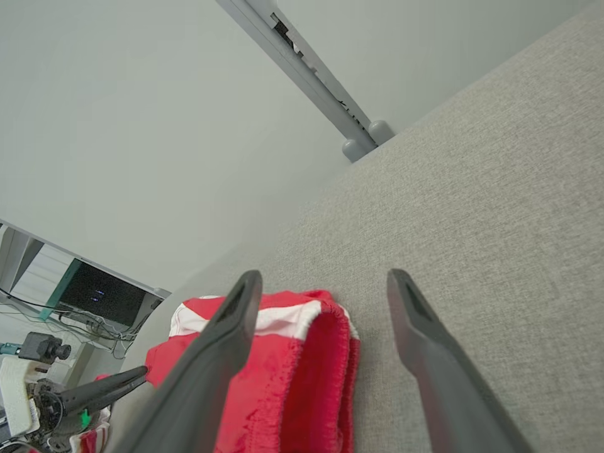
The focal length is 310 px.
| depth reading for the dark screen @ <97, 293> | 1961 millimeters |
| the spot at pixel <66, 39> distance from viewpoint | 586 millimeters |
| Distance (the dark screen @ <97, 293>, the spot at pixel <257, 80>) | 1935 millimeters |
